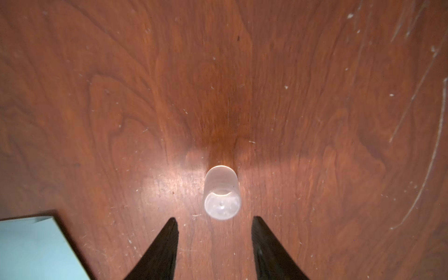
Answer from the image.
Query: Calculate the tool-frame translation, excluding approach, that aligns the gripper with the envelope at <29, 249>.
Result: 174 millimeters to the left, then 70 millimeters down
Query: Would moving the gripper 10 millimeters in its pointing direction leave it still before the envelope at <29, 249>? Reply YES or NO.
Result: YES
